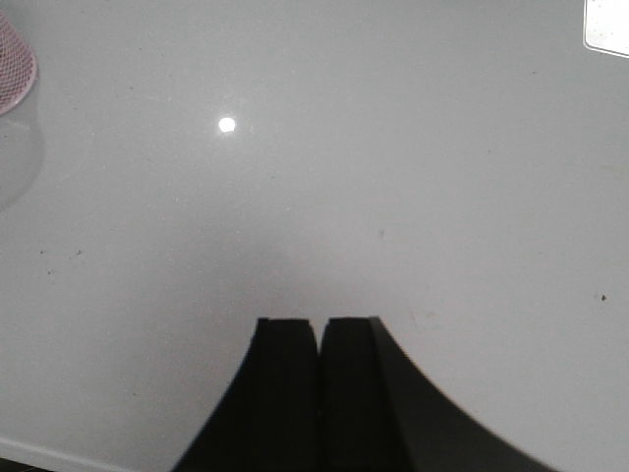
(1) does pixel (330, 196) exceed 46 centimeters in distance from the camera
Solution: no
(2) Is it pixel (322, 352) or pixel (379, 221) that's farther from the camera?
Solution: pixel (379, 221)
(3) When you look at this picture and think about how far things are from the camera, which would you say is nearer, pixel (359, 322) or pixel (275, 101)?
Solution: pixel (359, 322)
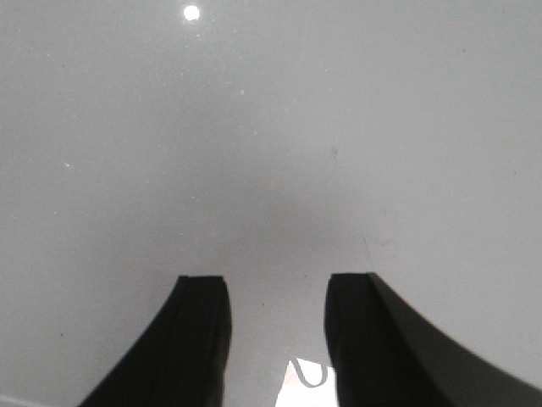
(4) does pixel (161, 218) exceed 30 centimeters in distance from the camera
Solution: no
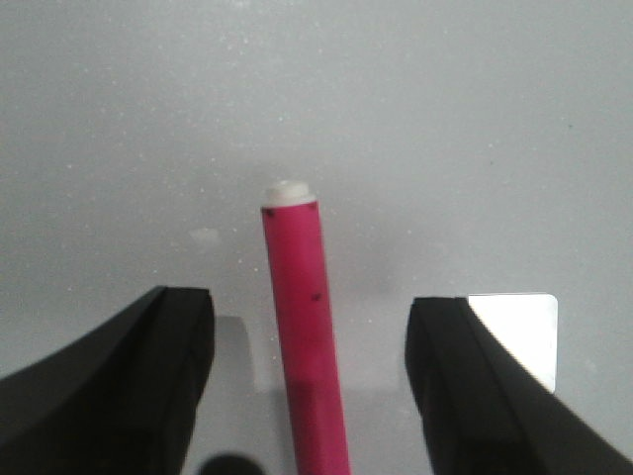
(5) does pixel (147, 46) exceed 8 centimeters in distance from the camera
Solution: yes
